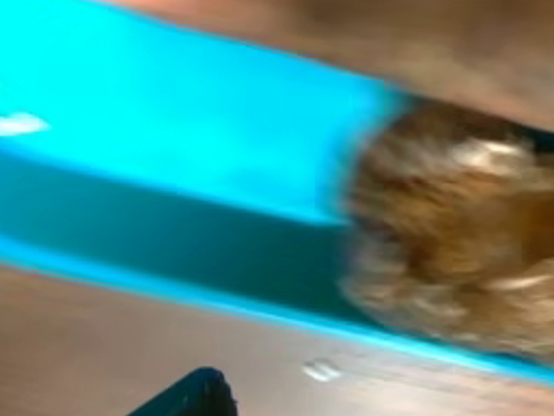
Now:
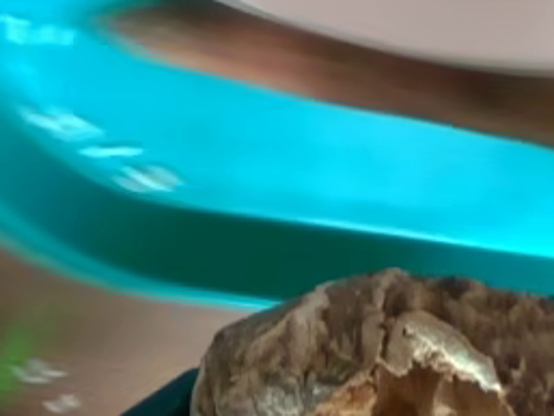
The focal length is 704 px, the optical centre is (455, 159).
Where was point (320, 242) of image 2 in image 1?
[194, 215]
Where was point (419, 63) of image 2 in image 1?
out of view
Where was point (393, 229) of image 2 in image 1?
[276, 207]
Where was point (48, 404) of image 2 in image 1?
out of view
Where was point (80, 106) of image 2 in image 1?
out of view
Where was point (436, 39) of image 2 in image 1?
out of view
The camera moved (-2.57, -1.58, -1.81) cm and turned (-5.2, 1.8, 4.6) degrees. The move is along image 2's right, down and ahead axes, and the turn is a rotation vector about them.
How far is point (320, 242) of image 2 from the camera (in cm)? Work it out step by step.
Same point in image 1: (194, 215)
Lens distortion: small
Corrected for the turn = (194, 215) rotated by (5.2, -1.8, -4.6) degrees = (173, 173)
Parallax in x = 173 - 320 = -147 px
Pixels from centre = 173 - 455 = -282 px
Depth = (focal length * move right - pixels from centre * move ahead) / parallax = (704 * (-2.57) - (-282) * (-1.81)) / (-147) = (-1809.28 - 510.42) / (-147) = -2319.7 / (-147) = 15.8 cm
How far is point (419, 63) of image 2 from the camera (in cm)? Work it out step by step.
Same point in image 1: out of view, so can't triangulate
Estimated depth ~ 10.2 cm
